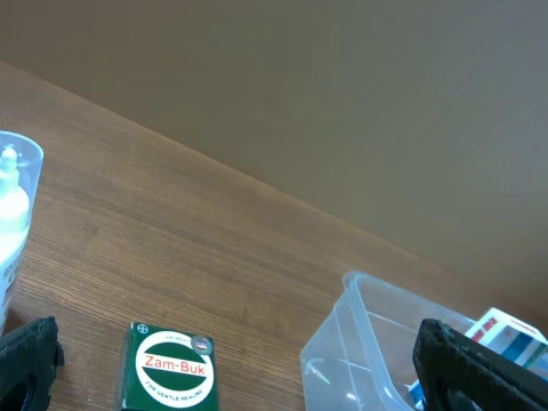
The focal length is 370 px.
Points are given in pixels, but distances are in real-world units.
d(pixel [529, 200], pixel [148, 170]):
0.625 m
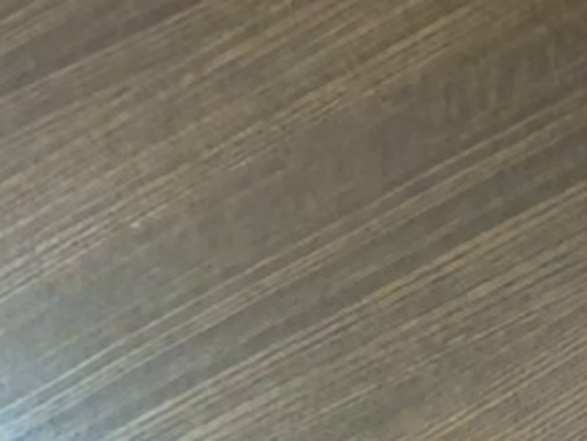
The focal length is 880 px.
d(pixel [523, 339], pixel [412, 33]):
0.115 m
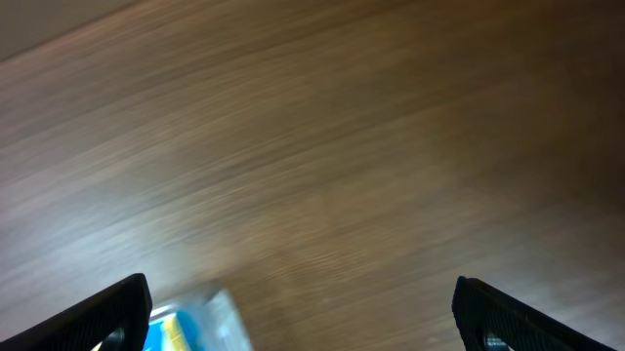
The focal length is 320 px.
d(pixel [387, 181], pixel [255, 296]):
0.191 m
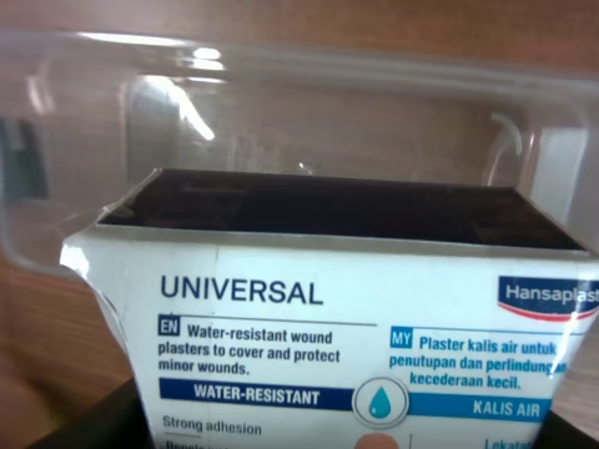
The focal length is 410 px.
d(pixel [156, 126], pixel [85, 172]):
0.076 m
